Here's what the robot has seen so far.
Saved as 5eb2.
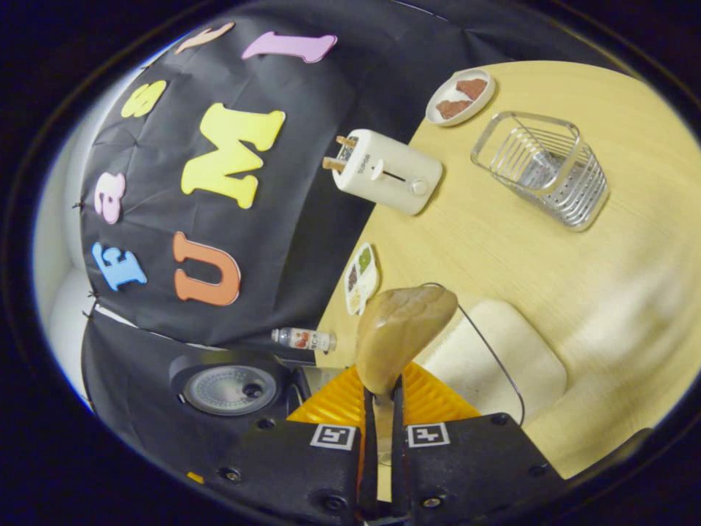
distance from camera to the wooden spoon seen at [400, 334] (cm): 8.4
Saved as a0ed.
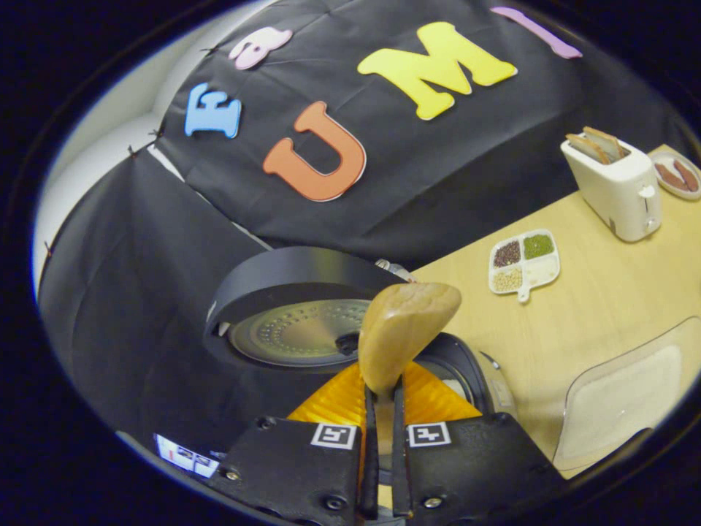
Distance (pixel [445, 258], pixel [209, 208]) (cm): 80.3
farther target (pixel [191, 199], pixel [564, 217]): pixel [191, 199]
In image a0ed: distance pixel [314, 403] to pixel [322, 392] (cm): 1.1
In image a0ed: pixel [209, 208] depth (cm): 68.5
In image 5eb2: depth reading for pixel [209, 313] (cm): 82.9
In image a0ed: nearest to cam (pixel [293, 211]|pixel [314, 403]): pixel [314, 403]
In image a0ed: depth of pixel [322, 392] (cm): 9.8
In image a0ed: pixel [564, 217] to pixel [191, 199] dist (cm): 111.0
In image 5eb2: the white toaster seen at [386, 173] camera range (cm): 34.5
